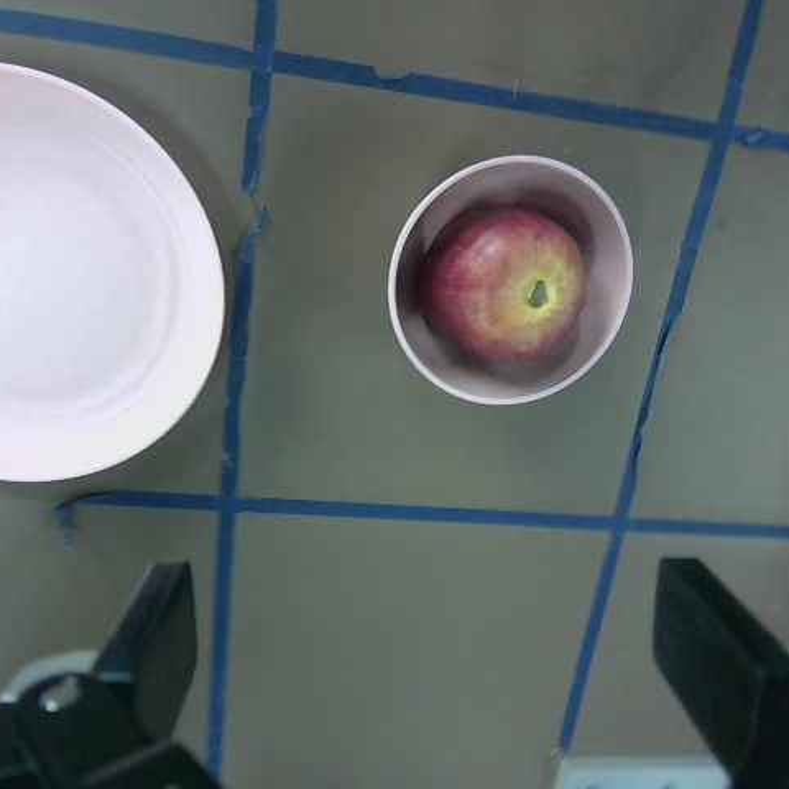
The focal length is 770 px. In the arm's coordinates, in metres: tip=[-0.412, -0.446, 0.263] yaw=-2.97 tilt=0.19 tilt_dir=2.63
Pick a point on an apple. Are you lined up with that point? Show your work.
Apple: at (502, 283)
Where the gripper would land: (325, 306)
Gap right in the picture ~ 0.077 m
Gap up in the picture ~ 0.021 m
Picture right, in the arm's axes = (cos(yaw), sin(yaw)) = (cos(-2.97), sin(-2.97)) = (-0.985, -0.171)
Picture up, in the arm's axes = (-sin(yaw), cos(yaw)) = (0.171, -0.985)
Move = gap right * picture right + gap up * picture up = 0.077 * (-0.985, -0.171) + 0.021 * (0.171, -0.985) = (-0.072, -0.034) m
Goal = tip + move = (-0.412, -0.446) + (-0.072, -0.034) = (-0.484, -0.480) m
Distance to move = sqrt((-0.072)**2 + (-0.034)**2) = 0.080 m
Lined up (within 0.02 m)? 0.080 >= 0.02, so no
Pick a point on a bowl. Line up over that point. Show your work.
Bowl: at (541, 184)
Where the gripper would land: (325, 306)
Gap right in the picture ~ 0.104 m
Gap up in the picture ~ 0.063 m
Picture right, in the arm's axes = (cos(yaw), sin(yaw)) = (cos(-2.97), sin(-2.97)) = (-0.985, -0.171)
Picture up, in the arm's axes = (-sin(yaw), cos(yaw)) = (0.171, -0.985)
Move = gap right * picture right + gap up * picture up = 0.104 * (-0.985, -0.171) + 0.063 * (0.171, -0.985) = (-0.092, -0.080) m
Goal = tip + move = (-0.412, -0.446) + (-0.092, -0.080) = (-0.504, -0.526) m
Distance to move = sqrt((-0.092)**2 + (-0.080)**2) = 0.122 m
Lined up to begin with (within 0.02 m)? 0.122 >= 0.02, so no
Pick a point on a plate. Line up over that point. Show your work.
Plate: at (27, 299)
Where the gripper would land: (325, 306)
Gap right in the picture ~ -0.151 m
Gap up in the picture ~ 0.012 m
Picture right, in the arm's axes = (cos(yaw), sin(yaw)) = (cos(-2.97), sin(-2.97)) = (-0.985, -0.171)
Picture up, in the arm's axes = (-sin(yaw), cos(yaw)) = (0.171, -0.985)
Move = gap right * picture right + gap up * picture up = -0.151 * (-0.985, -0.171) + 0.012 * (0.171, -0.985) = (0.151, 0.014) m
Goal = tip + move = (-0.412, -0.446) + (0.151, 0.014) = (-0.261, -0.432) m
Distance to move = sqrt(0.151**2 + 0.014**2) = 0.152 m
Lined up to begin with (within 0.02 m)? 0.152 >= 0.02, so no
